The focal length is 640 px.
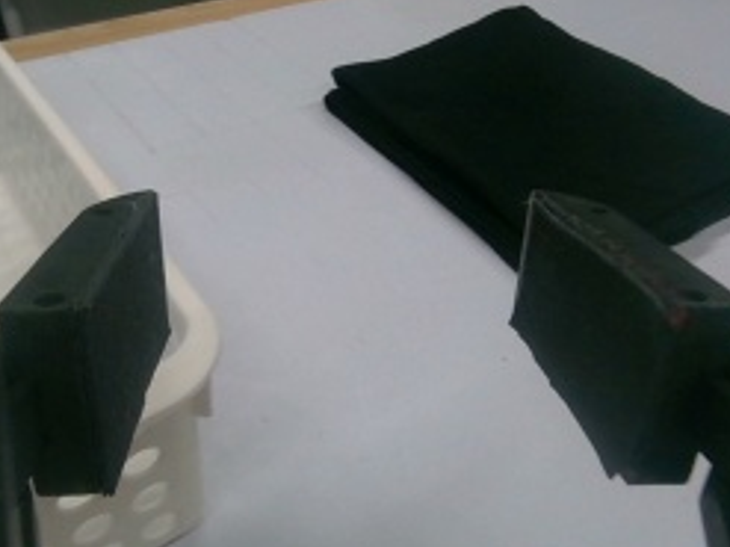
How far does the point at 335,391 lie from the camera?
210mm

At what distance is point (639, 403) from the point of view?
0.084 meters

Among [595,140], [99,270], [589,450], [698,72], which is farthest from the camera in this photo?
[698,72]

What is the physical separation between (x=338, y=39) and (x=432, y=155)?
0.185 metres

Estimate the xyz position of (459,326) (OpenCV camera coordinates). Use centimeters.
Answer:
(3.4, 2.0, 23.8)

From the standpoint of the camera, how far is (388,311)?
0.241m

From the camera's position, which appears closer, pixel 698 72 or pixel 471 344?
pixel 471 344

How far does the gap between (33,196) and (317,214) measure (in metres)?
0.117

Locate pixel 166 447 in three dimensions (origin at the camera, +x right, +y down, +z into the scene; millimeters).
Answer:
(-43, 38, 137)

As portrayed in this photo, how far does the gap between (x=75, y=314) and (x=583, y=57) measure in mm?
360

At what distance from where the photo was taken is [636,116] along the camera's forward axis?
333 millimetres

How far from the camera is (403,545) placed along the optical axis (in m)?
0.174

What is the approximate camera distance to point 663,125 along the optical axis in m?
0.328

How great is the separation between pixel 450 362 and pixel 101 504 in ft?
0.415

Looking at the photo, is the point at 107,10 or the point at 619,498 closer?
the point at 619,498

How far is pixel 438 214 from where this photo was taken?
29.2cm

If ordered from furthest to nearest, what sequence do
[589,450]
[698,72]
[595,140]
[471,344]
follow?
[698,72], [595,140], [471,344], [589,450]

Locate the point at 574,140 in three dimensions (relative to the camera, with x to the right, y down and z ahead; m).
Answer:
(0.099, -0.063, 0.315)

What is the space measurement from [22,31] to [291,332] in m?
1.572

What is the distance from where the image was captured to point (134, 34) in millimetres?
477

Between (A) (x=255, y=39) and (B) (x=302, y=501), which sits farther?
(A) (x=255, y=39)

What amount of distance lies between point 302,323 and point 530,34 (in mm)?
250

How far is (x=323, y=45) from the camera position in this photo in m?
0.436
